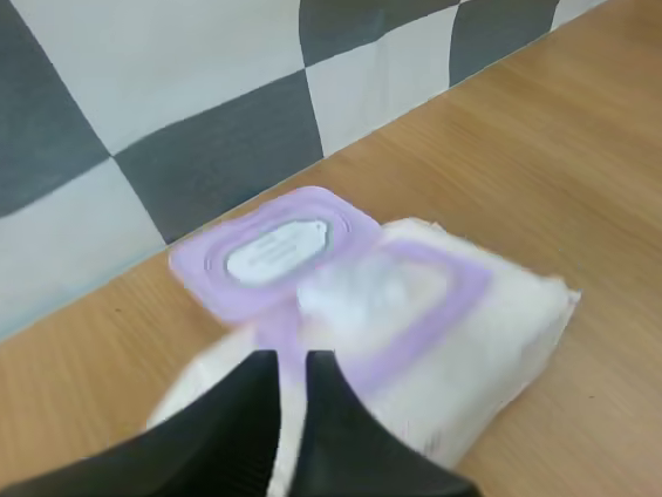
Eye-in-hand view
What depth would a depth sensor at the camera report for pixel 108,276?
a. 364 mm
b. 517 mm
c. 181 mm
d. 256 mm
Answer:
a
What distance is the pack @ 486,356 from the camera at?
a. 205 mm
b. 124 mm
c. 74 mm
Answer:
a
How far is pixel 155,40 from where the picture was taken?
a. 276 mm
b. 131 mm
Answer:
a
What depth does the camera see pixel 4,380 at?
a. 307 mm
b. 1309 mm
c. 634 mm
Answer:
a
